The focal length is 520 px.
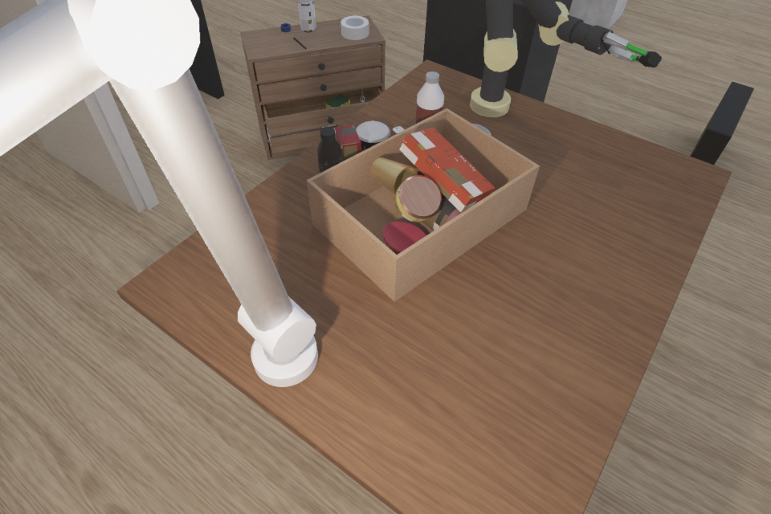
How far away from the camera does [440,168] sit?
969 millimetres

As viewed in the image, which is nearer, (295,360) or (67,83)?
(67,83)

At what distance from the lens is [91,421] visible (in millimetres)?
1566

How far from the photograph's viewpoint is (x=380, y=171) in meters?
1.01

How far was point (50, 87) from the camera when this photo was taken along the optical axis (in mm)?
356

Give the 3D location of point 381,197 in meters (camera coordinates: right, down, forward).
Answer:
(-0.010, -0.131, 1.128)

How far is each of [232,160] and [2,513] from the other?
5.071 feet

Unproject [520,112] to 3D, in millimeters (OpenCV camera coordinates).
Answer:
(353, -378, 1351)

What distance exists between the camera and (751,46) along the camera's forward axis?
316.0cm

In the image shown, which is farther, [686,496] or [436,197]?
[686,496]

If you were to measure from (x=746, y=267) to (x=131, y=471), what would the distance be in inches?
89.24

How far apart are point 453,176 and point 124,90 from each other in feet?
2.14

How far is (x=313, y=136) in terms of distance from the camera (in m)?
2.24

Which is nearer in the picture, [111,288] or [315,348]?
[315,348]

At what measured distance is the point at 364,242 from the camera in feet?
3.03

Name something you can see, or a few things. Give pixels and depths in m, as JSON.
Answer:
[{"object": "coaster", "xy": [401, 235], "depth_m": 1.004}, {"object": "box", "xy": [446, 168], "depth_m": 0.976}]

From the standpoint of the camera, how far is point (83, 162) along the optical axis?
217.7 cm

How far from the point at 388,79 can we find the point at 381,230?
6.642ft
